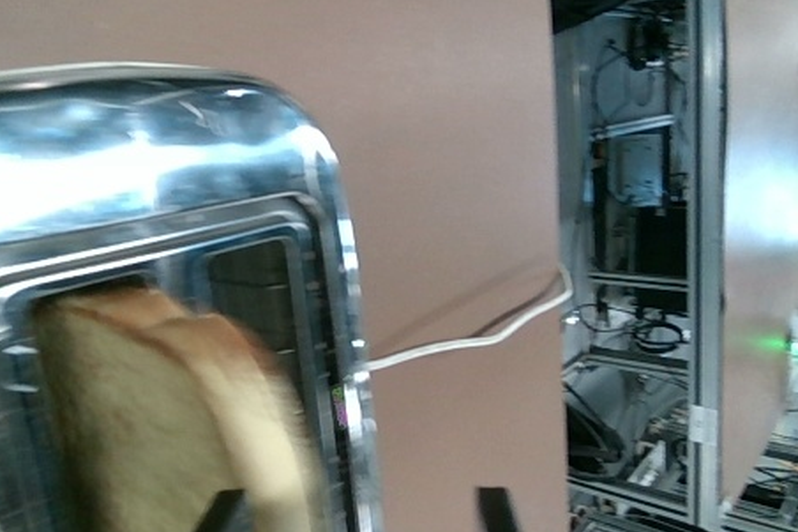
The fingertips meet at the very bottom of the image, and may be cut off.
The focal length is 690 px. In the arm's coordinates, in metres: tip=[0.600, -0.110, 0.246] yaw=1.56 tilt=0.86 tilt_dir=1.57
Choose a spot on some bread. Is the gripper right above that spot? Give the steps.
Bread: pixel (179, 410)
Where the gripper would land: (306, 496)
Error right in the image ≈ -0.021 m
Error up in the image ≈ 0.025 m
Image right, in the arm's axes = (cos(yaw), sin(yaw)) = (cos(1.56), sin(1.56)) = (0.011, 1.000)
Image up, in the arm's axes = (-sin(yaw), cos(yaw)) = (-1.000, 0.011)
Move = error right × image right + error up × image up = -0.021 × (0.011, 1.000) + 0.025 × (-1.000, 0.011) = (-0.025, -0.021) m
Goal = tip + move = (0.600, -0.110) + (-0.025, -0.021) = (0.575, -0.131) m
Distance to move = √((-0.025)² + (-0.021)²) = 0.033 m
Lined up (within 0.02 m)? 0.033 ≥ 0.02, so no
